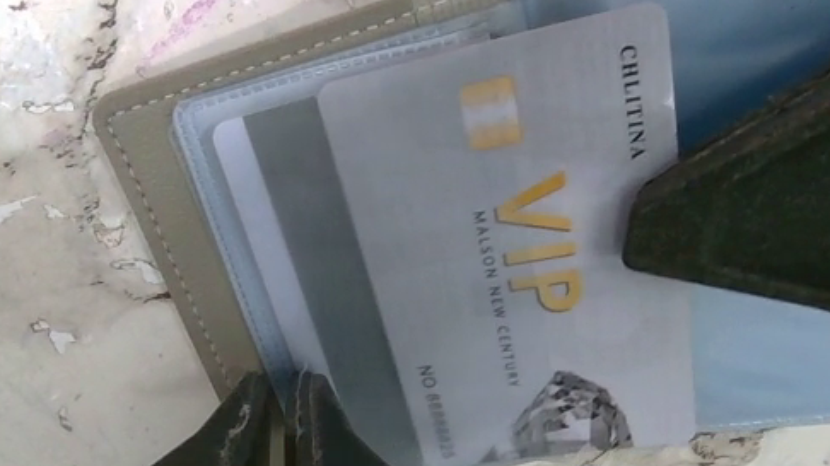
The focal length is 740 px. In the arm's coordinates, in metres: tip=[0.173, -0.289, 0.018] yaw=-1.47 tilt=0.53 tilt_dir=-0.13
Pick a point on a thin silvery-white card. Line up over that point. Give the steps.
Thin silvery-white card: pixel (501, 140)
Where the gripper would land: (280, 370)
Gap right in the picture ~ 0.038 m
Gap up in the picture ~ 0.050 m
Picture right, in the arm's axes = (cos(yaw), sin(yaw)) = (cos(-1.47), sin(-1.47)) = (0.101, -0.995)
Picture up, in the arm's axes = (-sin(yaw), cos(yaw)) = (0.995, 0.101)
Move = gap right * picture right + gap up * picture up = 0.038 * (0.101, -0.995) + 0.050 * (0.995, 0.101) = (0.054, -0.033) m
New position = tip + move = (0.173, -0.289) + (0.054, -0.033) = (0.227, -0.322) m
Length of the move = sqrt(0.054**2 + (-0.033)**2) = 0.063 m
Lined up to begin with (within 0.02 m)? 0.063 >= 0.02, so no
